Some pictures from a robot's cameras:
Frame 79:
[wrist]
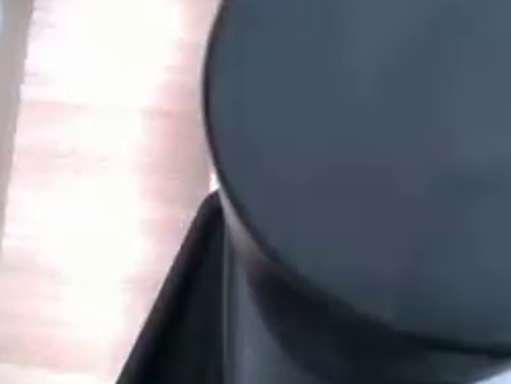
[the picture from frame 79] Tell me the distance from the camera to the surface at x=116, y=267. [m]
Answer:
0.630
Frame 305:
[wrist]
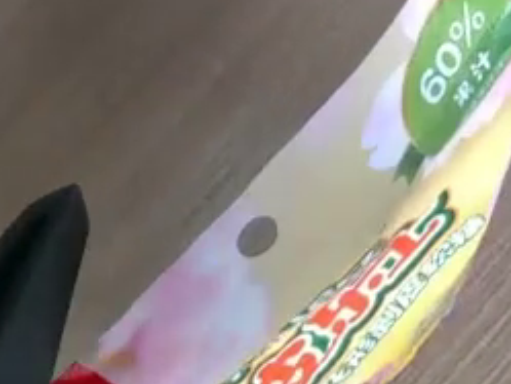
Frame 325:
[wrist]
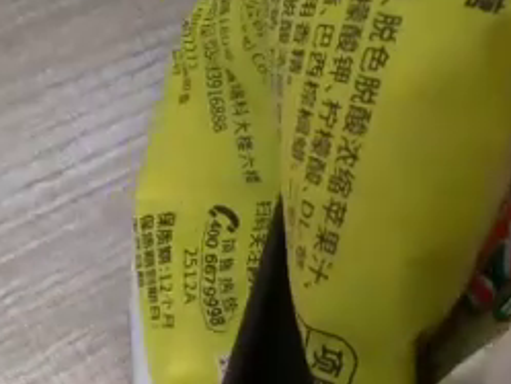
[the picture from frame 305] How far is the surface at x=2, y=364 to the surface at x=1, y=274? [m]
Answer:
0.015
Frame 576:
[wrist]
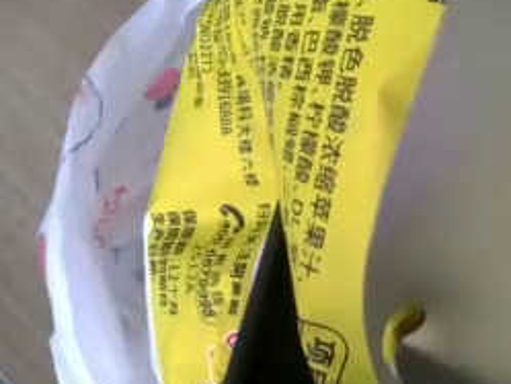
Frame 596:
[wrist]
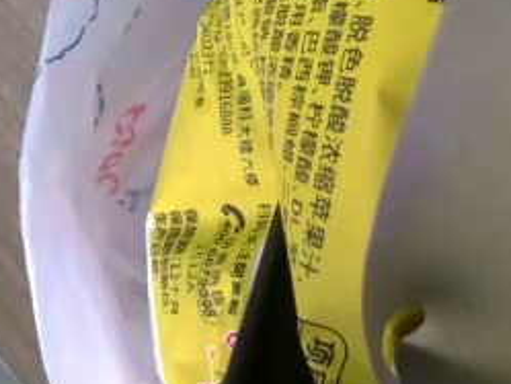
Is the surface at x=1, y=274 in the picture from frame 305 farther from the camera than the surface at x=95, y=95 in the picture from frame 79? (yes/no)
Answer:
No.
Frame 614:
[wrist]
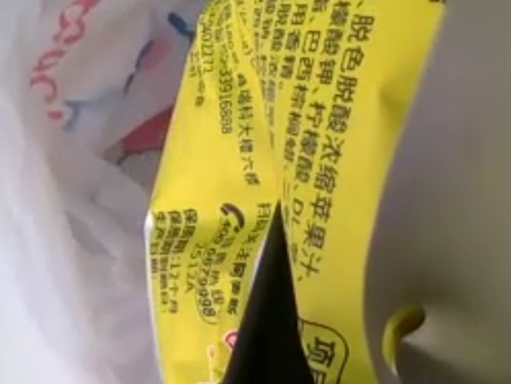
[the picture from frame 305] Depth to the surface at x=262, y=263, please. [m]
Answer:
0.115
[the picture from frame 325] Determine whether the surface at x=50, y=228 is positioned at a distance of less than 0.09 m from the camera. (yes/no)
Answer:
No.
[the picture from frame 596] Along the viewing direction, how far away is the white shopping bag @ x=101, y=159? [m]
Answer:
0.265
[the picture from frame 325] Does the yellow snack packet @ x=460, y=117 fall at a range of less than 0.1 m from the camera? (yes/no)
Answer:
Yes.
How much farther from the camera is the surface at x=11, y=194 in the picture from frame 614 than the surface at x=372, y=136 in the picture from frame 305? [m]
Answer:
0.051
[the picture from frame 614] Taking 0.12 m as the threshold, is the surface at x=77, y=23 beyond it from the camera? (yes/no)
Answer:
Yes.
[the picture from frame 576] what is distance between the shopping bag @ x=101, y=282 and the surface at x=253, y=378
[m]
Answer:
0.249
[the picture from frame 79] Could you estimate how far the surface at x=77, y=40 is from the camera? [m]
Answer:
0.664
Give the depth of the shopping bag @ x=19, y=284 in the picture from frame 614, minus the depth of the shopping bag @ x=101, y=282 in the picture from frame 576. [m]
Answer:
-0.150
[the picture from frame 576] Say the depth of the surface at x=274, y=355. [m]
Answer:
0.081
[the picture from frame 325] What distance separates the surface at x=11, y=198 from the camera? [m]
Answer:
0.183
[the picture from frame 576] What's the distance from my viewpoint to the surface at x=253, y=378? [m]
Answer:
0.079
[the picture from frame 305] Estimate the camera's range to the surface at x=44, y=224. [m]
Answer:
0.109
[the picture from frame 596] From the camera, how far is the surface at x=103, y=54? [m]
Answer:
0.258
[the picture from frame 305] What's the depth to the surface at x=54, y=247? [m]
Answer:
0.109
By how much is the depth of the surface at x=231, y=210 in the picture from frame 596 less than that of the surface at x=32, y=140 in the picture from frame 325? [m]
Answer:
0.063
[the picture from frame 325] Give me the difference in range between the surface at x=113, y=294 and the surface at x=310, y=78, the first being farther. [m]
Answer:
0.112
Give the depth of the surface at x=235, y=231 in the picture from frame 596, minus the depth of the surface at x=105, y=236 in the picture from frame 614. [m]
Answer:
-0.100
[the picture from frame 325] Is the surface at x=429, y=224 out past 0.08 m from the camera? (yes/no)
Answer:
No.
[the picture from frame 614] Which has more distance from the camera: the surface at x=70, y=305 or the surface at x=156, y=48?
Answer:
surface at x=156, y=48
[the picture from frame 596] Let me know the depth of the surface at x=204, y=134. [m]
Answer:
0.129
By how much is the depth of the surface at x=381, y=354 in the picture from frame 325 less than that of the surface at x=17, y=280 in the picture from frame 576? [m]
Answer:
0.339
